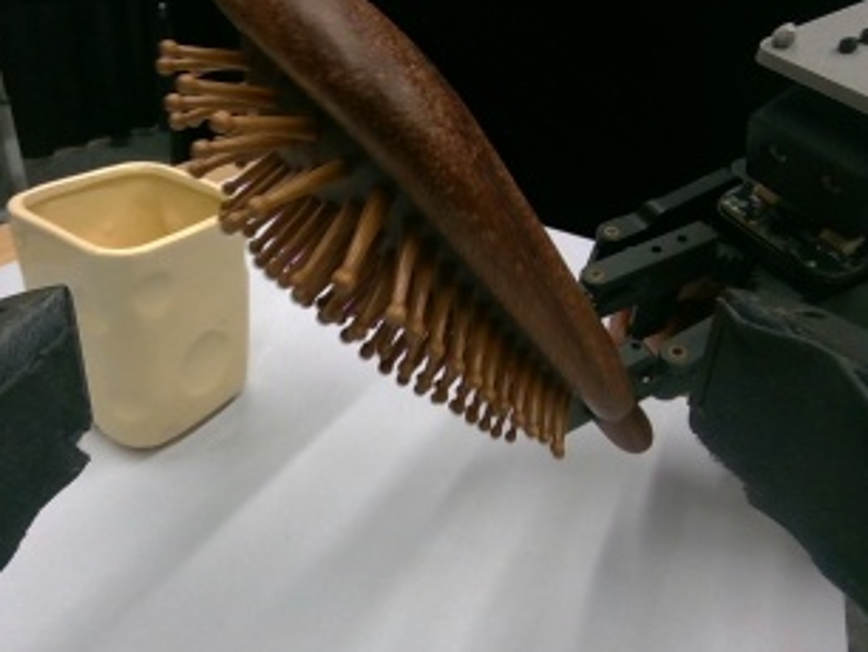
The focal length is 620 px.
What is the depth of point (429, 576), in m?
0.26
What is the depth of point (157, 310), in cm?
25.1
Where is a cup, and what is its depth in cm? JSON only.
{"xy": [117, 231], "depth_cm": 31.0}
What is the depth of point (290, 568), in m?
0.25
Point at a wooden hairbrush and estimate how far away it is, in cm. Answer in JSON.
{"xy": [378, 208], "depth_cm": 9.6}
